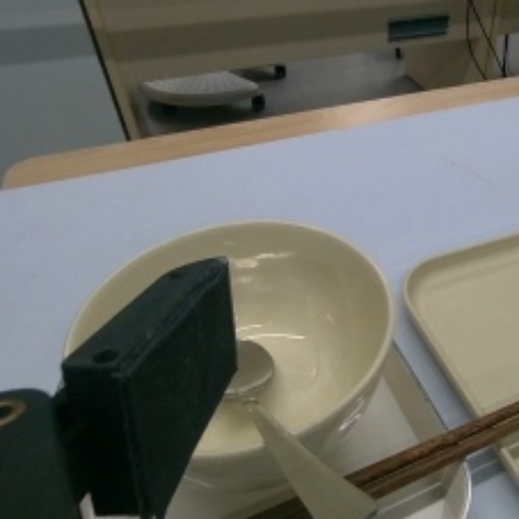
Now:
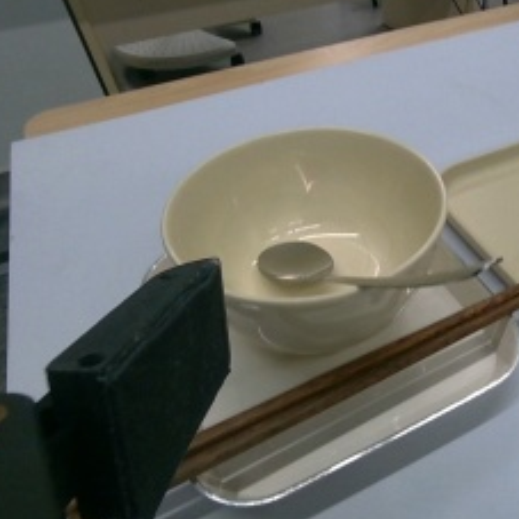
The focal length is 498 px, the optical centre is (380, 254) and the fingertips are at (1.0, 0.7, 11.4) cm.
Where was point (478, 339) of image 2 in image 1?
[426, 482]
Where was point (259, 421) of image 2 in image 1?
out of view
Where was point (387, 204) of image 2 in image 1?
[338, 311]
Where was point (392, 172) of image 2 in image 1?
[344, 277]
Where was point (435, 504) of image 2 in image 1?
out of view
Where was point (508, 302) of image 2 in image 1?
[461, 443]
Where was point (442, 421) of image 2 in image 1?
out of view
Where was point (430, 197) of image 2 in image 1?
[380, 312]
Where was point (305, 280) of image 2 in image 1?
[241, 395]
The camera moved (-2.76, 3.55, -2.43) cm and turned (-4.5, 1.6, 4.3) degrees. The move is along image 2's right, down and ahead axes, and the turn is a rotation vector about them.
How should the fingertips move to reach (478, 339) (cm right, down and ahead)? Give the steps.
Same point in image 1: (426, 482)
Lens distortion: small
With the camera's turn undone = (426, 482) rotated by (4.5, -1.6, -4.3) degrees = (426, 432)
Parallax in y = 432 - 339 = 93 px
Pixels from centre = 432 - 254 = 178 px
Depth = (focal length * move down - pixels from centre * move ahead) / parallax = (498 * 3.55 - 178 * (-2.43)) / 93 = (1767.9 - (-432.54)) / 93 = 2200.44 / 93 = 23.7 cm
Right of the camera = (x - centre x) * depth / focal length = (478 - 380) * 23.7 / 498 = 4.7 cm
Down from the camera = (y - centre y) * depth / focal length = (339 - 254) * 23.7 / 498 = 4.0 cm
From the fingertips = (right, down, depth) - fingertips = (4.7, 4.0, 23.7) - (1.0, 0.7, 11.4) = (3.7, 3.3, 12.3) cm
Between the fingers? no
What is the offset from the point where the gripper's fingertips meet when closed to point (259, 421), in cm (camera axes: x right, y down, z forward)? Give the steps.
Same point in image 1: out of view, so can't triangulate
Depth by eye ≈ 18.7 cm
Right of the camera = (x - centre x) * depth / focal length = (259 - 380) * 18.7 / 498 = -4.5 cm
Down from the camera = (y - centre y) * depth / focal length = (421 - 254) * 18.7 / 498 = 6.3 cm
From the fingertips = (right, down, depth) - fingertips = (-4.5, 6.3, 18.7) - (1.0, 0.7, 11.4) = (-5.5, 5.6, 7.3) cm
Between the fingers? no
